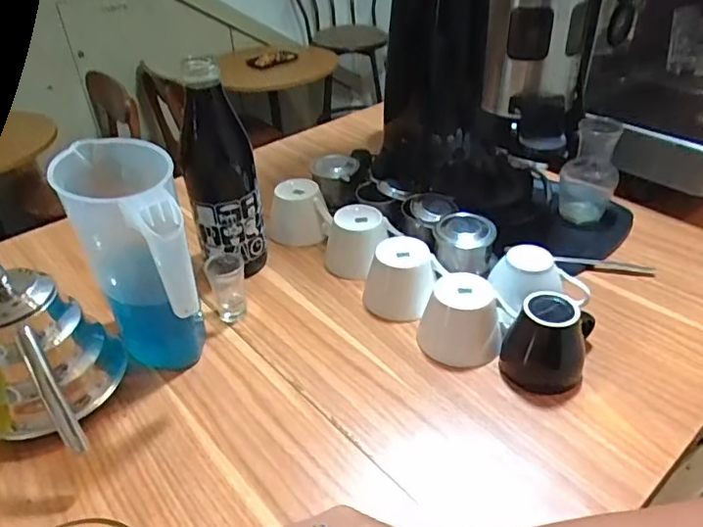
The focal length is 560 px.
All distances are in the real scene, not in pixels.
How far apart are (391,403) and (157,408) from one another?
229 mm

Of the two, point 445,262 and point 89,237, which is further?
point 445,262

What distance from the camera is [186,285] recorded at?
486 millimetres

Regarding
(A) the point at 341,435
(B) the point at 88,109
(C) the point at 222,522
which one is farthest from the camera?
(B) the point at 88,109

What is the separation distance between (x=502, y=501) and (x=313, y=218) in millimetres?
438

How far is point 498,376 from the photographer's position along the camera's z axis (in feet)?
1.838

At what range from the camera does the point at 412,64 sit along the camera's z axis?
85.6 centimetres

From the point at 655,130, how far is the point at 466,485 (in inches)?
22.83

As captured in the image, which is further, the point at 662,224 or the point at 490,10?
the point at 662,224

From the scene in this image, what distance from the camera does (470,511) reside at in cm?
45.4

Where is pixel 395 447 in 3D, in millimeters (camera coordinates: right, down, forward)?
(39, 163, 497)

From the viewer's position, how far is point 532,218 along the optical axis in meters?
0.793

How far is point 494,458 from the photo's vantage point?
48.2cm

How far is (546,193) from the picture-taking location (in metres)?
0.866

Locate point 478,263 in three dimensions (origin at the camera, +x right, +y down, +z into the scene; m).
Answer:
(0.155, 0.001, 0.684)

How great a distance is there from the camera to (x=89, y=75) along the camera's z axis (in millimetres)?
2533

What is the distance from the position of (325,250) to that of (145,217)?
34.3cm

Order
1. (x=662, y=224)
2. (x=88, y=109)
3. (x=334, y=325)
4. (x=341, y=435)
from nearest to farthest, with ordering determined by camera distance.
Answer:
(x=341, y=435) < (x=334, y=325) < (x=662, y=224) < (x=88, y=109)

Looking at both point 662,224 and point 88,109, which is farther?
point 88,109

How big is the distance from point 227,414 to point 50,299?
198 millimetres

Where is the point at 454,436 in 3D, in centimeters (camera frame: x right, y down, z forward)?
(9.2, 15.5, 50.0)

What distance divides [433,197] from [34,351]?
0.506 meters

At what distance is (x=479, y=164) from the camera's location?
75.5 cm
